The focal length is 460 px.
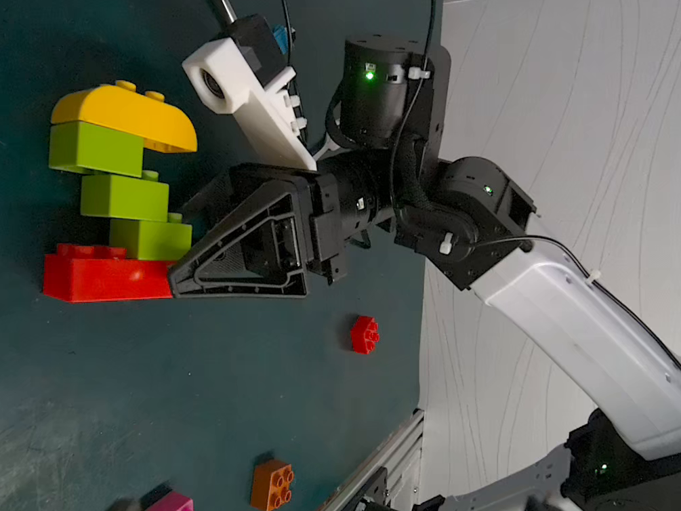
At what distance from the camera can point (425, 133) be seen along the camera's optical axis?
29.9 cm

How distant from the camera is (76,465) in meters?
0.25

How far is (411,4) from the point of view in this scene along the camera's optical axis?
2.163ft

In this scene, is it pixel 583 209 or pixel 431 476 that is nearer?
pixel 583 209

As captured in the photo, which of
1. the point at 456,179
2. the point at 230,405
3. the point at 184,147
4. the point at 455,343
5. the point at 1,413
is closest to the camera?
the point at 1,413

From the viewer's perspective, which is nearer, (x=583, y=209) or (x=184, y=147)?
(x=184, y=147)

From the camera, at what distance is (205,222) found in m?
0.29

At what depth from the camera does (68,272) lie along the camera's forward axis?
21.1cm

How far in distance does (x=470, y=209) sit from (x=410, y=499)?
0.68 meters

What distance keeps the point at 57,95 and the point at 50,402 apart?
0.15 m

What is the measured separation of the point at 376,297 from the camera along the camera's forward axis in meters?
0.62

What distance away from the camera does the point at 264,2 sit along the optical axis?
36.8 centimetres

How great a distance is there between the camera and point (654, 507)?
0.33 m

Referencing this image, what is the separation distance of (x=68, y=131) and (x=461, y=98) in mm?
737

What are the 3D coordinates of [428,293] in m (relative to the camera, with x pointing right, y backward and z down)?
(0.161, -0.841, 0.066)

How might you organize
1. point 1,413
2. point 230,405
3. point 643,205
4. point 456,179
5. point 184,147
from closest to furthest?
point 1,413 < point 184,147 < point 456,179 < point 230,405 < point 643,205

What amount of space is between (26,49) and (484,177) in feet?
0.89

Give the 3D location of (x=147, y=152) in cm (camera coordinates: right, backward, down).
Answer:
(-11.7, -27.8, -5.8)

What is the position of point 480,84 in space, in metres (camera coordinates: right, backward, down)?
(0.247, -0.816, -0.282)

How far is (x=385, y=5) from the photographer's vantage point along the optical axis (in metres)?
0.58

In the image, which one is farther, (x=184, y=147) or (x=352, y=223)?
(x=352, y=223)

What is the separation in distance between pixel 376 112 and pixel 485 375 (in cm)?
62.8

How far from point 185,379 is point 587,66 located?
75.8 centimetres
